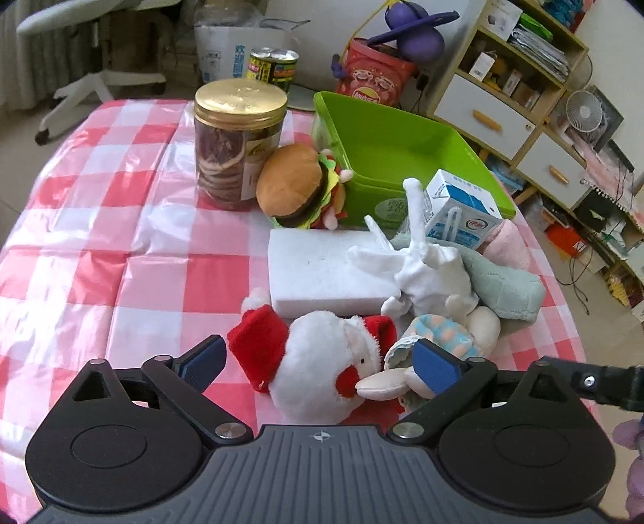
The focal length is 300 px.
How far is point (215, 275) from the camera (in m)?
0.238
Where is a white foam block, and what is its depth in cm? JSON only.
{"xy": [312, 273], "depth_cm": 22.0}
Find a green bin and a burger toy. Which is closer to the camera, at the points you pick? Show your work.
Green bin: pixel (387, 146), depth ≈ 42.7 cm
Burger toy: pixel (300, 190), depth ≈ 22.4 cm
Compare the depths: 22.4 < 42.7
Closer to the camera: burger toy
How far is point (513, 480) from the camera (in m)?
0.037
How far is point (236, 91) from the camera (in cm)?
21.9
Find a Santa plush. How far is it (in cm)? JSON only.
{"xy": [312, 362], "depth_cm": 16.0}
